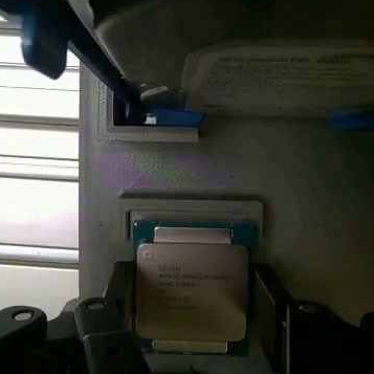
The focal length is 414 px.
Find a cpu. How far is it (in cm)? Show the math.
Position in the image: (192, 292)
Endpoints: (194, 352), (195, 223)
Span in pixels = sqrt((195 - 194)^2 + (352 - 223)^2) = 129 px
Actual span ≈ 4.4 cm
Distance from the camera = focal length * actual span / span in pixels = 414 * 4.4 / 129 = 14.1 cm
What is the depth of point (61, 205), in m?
0.181
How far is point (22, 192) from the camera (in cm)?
18.1
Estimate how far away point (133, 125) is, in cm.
14.9
